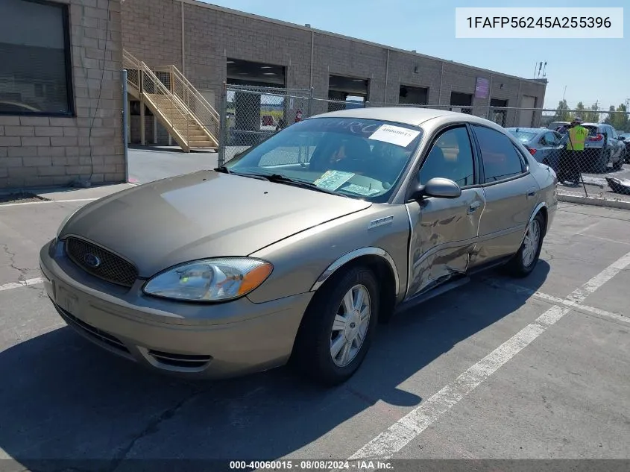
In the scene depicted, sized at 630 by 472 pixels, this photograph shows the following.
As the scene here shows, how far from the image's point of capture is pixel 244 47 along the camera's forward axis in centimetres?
2178

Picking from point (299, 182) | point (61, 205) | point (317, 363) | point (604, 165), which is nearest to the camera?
point (317, 363)

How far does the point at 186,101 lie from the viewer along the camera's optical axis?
1966 cm

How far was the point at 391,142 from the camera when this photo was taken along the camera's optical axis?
12.3 feet

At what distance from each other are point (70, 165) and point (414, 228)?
7.44 m

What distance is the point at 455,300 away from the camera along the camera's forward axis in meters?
4.74

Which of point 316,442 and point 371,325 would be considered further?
point 371,325

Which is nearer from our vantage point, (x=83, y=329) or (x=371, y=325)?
(x=83, y=329)

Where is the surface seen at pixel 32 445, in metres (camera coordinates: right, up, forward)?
(-1.39, -1.03, 2.43)

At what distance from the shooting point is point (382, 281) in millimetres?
3404

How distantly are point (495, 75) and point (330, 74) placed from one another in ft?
59.8

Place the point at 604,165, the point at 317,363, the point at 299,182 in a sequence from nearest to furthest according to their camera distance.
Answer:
1. the point at 317,363
2. the point at 299,182
3. the point at 604,165

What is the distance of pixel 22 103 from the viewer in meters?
8.18

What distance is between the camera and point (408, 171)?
352cm

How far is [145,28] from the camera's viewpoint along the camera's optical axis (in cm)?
1855

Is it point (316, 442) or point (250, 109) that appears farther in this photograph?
point (250, 109)

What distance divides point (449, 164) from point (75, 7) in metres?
7.46

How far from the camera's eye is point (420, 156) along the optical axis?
362cm

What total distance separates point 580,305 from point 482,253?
1.29 metres

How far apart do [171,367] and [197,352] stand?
0.19 m

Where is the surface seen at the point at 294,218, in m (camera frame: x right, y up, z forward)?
(-0.12, 0.10, 2.89)

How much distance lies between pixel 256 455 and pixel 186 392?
2.28 feet

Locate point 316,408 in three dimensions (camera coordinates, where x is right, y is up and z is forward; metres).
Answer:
(0.01, -1.00, 2.86)
